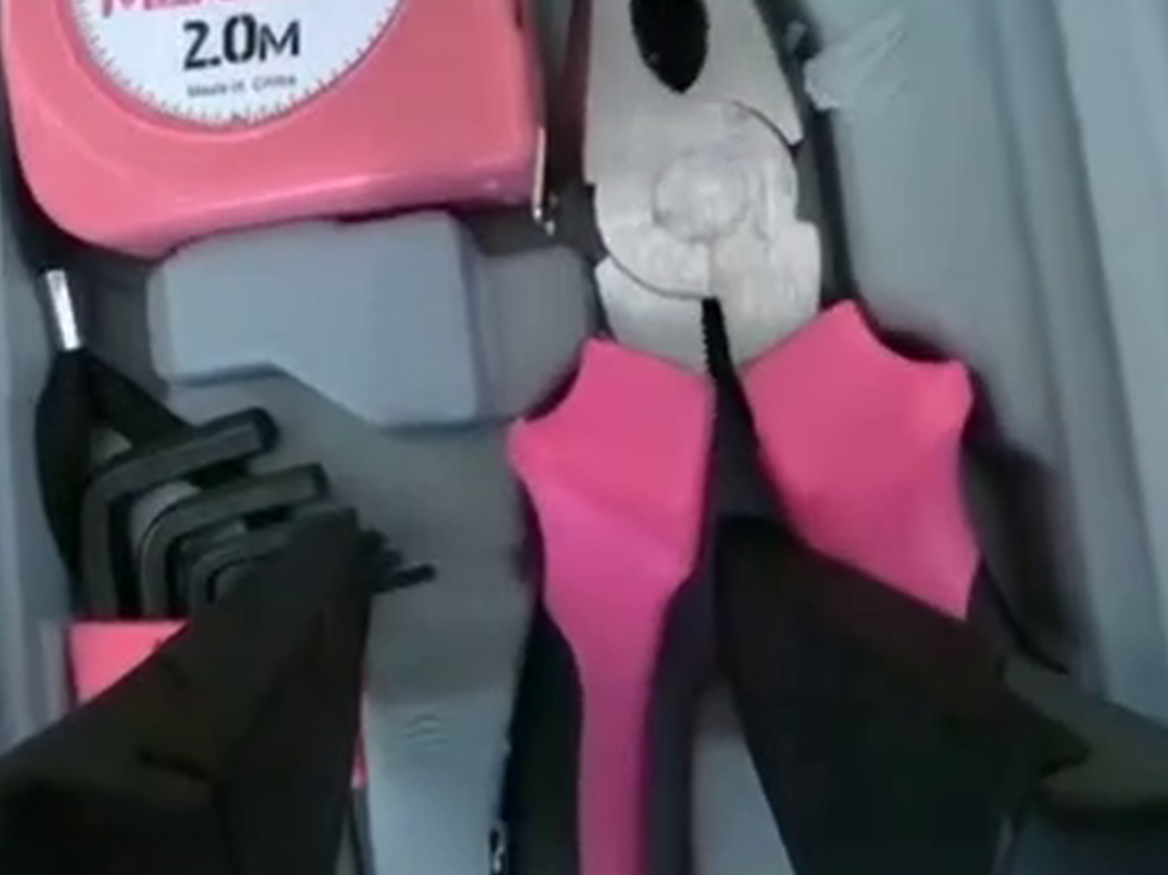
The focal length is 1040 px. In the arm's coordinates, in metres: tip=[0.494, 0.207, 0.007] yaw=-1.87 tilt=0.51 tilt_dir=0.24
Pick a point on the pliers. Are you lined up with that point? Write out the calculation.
Pliers: at (738, 461)
Going straight down, the gripper lands at: (565, 573)
Offset right in the image ~ 0.018 m
Offset up in the image ~ 0.012 m
Image right, in the arm's axes = (cos(yaw), sin(yaw)) = (cos(-1.87), sin(-1.87)) = (-0.295, -0.956)
Image up, in the arm's axes = (-sin(yaw), cos(yaw)) = (0.956, -0.295)
Move = offset right * image right + offset up * image up = 0.018 * (-0.295, -0.956) + 0.012 * (0.956, -0.295) = (0.006, -0.021) m
Goal = tip + move = (0.494, 0.207) + (0.006, -0.021) = (0.500, 0.186) m
Length of the move = sqrt(0.006**2 + (-0.021)**2) = 0.022 m
Lined up (within 0.02 m)? 0.022 >= 0.02, so no
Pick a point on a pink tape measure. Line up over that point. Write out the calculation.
Pink tape measure: at (265, 40)
Going straight down, the gripper lands at: (565, 573)
Offset right in the image ~ -0.027 m
Offset up in the image ~ 0.054 m
Image right, in the arm's axes = (cos(yaw), sin(yaw)) = (cos(-1.87), sin(-1.87)) = (-0.295, -0.956)
Image up, in the arm's axes = (-sin(yaw), cos(yaw)) = (0.956, -0.295)
Move = offset right * image right + offset up * image up = -0.027 * (-0.295, -0.956) + 0.054 * (0.956, -0.295) = (0.060, 0.010) m
Goal = tip + move = (0.494, 0.207) + (0.060, 0.010) = (0.554, 0.217) m
Length of the move = sqrt(0.060**2 + 0.010**2) = 0.061 m
Already lined up (within 0.02 m)? 0.061 >= 0.02, so no
